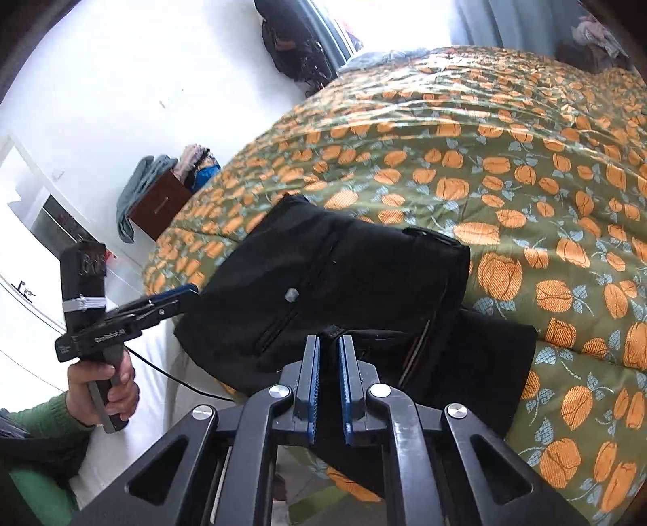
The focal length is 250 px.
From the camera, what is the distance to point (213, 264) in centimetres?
38.2

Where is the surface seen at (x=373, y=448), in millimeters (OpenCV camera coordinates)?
(33, 125, 150)

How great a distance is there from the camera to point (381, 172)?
36.2 cm

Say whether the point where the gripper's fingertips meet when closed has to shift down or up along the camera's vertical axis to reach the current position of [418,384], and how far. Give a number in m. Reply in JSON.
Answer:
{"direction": "down", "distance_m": 0.042}

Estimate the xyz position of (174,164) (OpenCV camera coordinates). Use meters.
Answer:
(-1.100, -0.824, 1.407)

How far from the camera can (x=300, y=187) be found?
419 mm

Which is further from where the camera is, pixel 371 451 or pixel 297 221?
pixel 297 221

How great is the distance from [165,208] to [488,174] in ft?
5.414

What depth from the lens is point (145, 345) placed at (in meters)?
0.336

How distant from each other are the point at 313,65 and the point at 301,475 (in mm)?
2900

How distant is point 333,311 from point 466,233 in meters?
0.171

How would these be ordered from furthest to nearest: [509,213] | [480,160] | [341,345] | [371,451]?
[480,160], [509,213], [371,451], [341,345]

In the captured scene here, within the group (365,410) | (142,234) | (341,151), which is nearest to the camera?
(365,410)

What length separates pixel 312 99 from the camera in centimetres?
86.4

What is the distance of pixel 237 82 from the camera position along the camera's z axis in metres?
1.647

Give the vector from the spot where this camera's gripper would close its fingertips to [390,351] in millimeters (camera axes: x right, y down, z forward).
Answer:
(45, 17, 43)

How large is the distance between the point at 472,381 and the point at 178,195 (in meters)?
1.707

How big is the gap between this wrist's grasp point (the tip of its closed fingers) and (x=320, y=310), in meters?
0.065

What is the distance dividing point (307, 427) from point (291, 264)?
16.7 cm

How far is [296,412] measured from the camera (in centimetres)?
7.2

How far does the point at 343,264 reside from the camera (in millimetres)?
194

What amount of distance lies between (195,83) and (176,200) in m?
1.150

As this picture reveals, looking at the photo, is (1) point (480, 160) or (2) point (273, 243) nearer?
(2) point (273, 243)

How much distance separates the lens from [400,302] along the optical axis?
0.173 m

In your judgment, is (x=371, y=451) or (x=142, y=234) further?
(x=142, y=234)

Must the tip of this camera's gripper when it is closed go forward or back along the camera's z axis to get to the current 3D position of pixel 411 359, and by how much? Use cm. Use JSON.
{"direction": "forward", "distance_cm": 3.9}

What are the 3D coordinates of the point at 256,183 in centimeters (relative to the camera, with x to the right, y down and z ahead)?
(-16.3, -22.0, 53.1)
